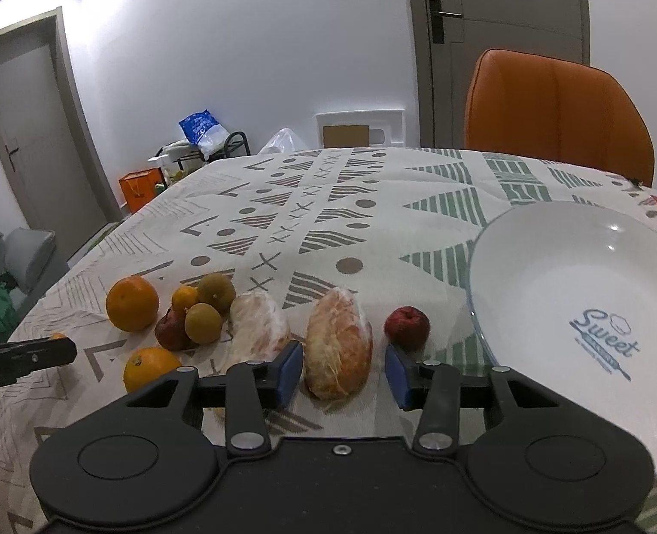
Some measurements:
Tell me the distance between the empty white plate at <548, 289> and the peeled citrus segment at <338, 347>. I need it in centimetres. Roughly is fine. 14 centimetres
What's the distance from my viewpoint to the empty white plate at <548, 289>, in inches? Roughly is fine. 7 inches
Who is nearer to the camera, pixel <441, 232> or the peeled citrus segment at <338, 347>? The peeled citrus segment at <338, 347>
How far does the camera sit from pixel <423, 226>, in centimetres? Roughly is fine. 25 centimetres
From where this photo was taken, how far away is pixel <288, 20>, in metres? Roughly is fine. 1.28 metres
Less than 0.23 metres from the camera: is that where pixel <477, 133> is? Nope
